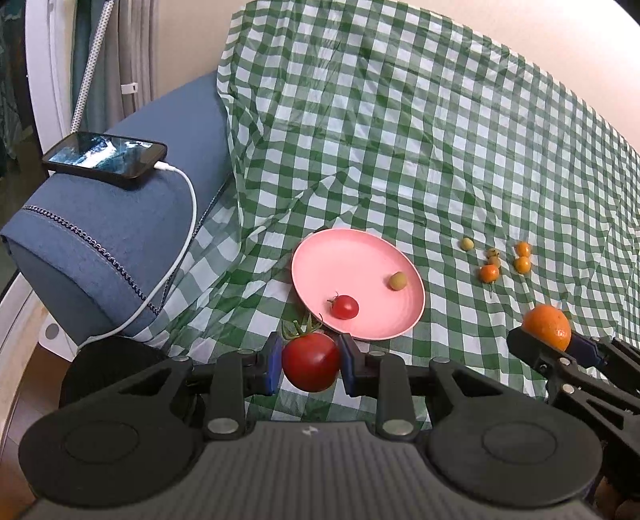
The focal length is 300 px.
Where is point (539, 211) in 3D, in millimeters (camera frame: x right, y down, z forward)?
(597, -144, 602)

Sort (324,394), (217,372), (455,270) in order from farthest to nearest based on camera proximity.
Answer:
(455,270) > (324,394) > (217,372)

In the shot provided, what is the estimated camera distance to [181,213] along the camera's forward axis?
31.7 centimetres

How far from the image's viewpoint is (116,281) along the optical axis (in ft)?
0.737

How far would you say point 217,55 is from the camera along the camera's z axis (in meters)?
0.758

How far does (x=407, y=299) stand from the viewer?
42.8 cm

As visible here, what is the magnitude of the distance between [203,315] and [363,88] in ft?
1.957

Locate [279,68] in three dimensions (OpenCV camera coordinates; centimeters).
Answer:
(-7.1, -43.9, 55.2)

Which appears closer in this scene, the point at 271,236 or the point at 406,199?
the point at 271,236

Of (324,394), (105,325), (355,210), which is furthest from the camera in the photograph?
(355,210)

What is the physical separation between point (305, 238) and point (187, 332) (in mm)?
244

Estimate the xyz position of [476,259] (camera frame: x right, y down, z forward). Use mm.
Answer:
(337, -14, 544)

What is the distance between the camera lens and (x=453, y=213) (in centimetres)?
61.6

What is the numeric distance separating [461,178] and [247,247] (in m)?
0.517

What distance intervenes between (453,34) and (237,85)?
22.00 inches

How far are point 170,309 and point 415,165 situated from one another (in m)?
0.582

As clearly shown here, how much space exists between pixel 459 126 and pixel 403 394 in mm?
744

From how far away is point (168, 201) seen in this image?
29.6 cm

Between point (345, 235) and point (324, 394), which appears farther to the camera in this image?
point (345, 235)

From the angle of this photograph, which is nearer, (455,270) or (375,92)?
(455,270)

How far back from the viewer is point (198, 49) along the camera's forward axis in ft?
2.426

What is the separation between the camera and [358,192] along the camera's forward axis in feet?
1.968

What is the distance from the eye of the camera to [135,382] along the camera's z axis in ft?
0.243
